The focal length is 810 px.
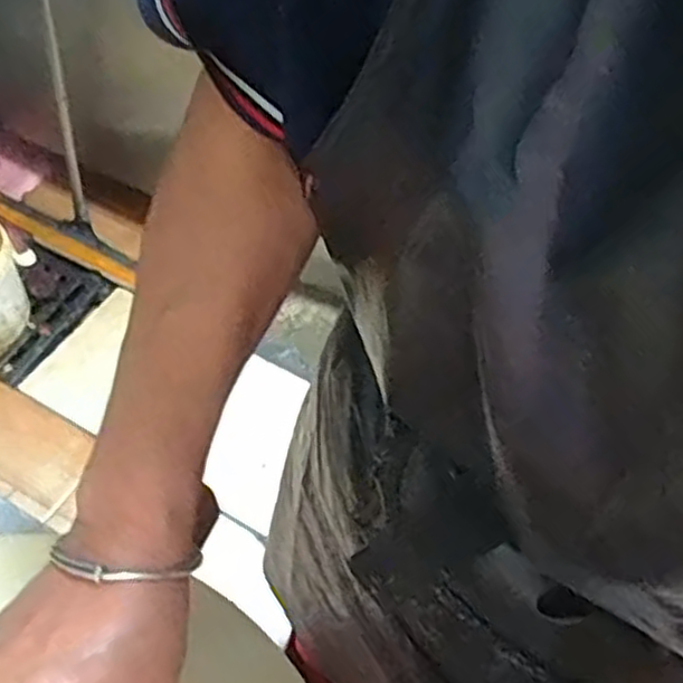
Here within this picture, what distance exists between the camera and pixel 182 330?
34.0 cm

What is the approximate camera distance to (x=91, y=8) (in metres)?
1.507

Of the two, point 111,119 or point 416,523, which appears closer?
point 416,523

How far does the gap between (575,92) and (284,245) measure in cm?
18.6

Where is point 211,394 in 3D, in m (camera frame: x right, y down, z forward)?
(-0.055, 0.022, 0.344)

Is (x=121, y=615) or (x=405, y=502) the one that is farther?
(x=405, y=502)

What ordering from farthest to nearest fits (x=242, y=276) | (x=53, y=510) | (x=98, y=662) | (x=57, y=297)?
1. (x=57, y=297)
2. (x=53, y=510)
3. (x=242, y=276)
4. (x=98, y=662)

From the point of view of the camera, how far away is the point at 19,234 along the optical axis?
1.672 metres

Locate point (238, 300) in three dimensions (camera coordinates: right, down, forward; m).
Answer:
(-0.045, -0.018, 0.347)

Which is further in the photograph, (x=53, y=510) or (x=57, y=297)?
(x=57, y=297)

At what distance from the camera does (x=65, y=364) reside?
1496mm

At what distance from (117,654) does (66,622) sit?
0.078ft

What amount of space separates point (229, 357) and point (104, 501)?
0.260 feet

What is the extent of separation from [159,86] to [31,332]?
0.614 meters

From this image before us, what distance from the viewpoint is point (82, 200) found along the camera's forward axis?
1.719m

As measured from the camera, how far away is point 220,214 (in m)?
0.340

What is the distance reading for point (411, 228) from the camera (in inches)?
9.51

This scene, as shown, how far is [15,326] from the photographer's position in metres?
1.565

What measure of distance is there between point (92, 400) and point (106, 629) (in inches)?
47.21

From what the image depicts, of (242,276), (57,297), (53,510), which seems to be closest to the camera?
(242,276)

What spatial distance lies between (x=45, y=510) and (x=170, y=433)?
1.145 meters

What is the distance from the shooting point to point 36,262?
1.660 meters

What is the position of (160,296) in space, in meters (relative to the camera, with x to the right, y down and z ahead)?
(-0.078, -0.019, 0.343)
